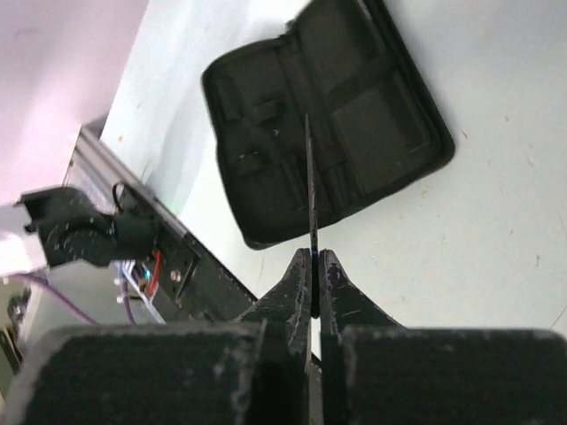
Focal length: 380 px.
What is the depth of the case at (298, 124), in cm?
36.4
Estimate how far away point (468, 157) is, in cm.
30.1
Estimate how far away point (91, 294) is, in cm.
61.4
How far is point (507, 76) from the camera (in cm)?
28.9
